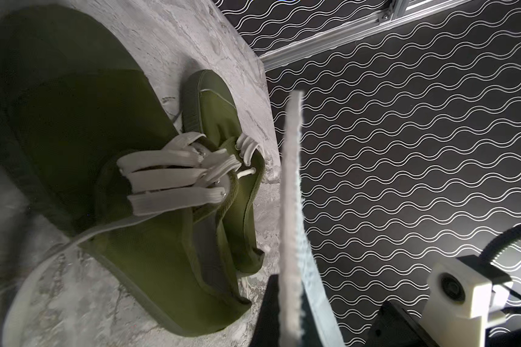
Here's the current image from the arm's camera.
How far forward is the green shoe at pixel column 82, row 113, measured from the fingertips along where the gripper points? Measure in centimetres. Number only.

6.3

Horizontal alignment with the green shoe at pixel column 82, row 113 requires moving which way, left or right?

left

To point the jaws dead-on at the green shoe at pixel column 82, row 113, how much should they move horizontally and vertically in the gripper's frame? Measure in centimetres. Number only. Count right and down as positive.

(-12.4, -6.3)

